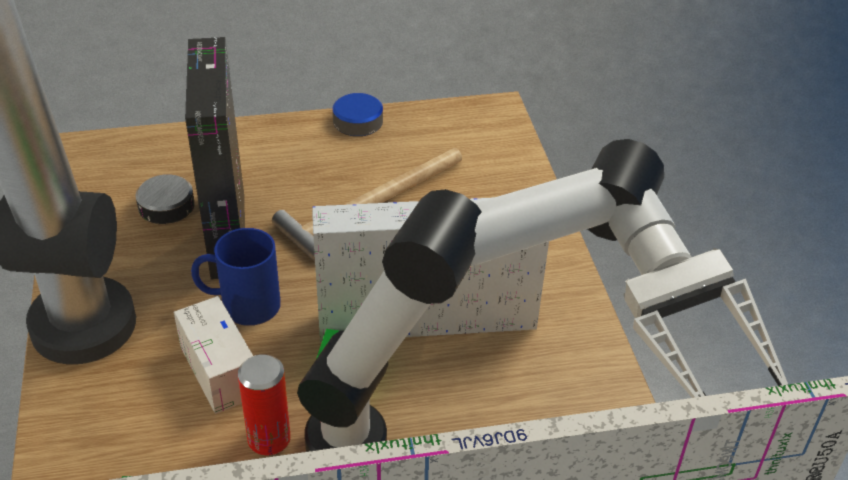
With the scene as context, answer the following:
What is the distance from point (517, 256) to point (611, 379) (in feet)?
0.689

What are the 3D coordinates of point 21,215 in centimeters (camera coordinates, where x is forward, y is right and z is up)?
(124.5, -47.3, 2.9)

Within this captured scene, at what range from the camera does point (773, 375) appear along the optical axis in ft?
3.261

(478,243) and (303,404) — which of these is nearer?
(478,243)

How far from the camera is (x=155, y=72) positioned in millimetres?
3097

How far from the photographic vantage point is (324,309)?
1390 mm

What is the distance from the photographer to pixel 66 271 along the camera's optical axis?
129.9cm

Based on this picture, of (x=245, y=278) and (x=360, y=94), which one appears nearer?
(x=245, y=278)

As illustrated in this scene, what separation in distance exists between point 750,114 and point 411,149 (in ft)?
5.226

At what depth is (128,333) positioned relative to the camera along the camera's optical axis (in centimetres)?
142.0

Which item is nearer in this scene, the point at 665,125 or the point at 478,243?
the point at 478,243

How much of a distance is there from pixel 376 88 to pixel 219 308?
1.770 m

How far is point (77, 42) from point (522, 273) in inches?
89.07

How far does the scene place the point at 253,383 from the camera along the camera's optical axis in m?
1.206

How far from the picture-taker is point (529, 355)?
1425 mm

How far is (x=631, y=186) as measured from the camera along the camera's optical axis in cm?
108.9

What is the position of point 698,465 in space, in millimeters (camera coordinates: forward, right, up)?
(908, 235, -193)

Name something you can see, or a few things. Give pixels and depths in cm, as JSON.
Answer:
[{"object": "box", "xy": [213, 350], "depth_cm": 132.5}]
